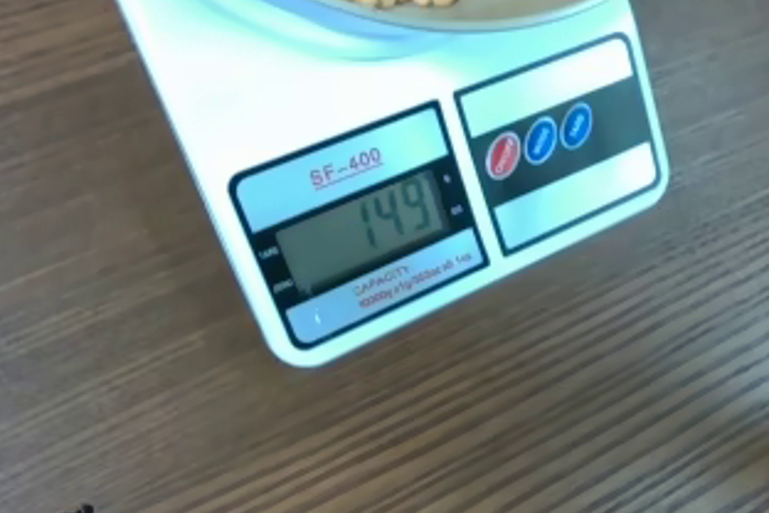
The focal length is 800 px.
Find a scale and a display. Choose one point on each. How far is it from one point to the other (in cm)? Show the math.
Scale: at (412, 159), depth ≈ 24.3 cm
Display: at (363, 230), depth ≈ 24.0 cm
Offset across the image ≈ 2.6 cm
Depth offset = 24.3 - 24.0 = 0.3 cm
Distance = √(offset across the image² + depth offset²) = √(2.6² + 0.3²) = 2.6 cm
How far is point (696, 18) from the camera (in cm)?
30.8
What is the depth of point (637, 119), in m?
0.28
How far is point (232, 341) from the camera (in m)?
0.24
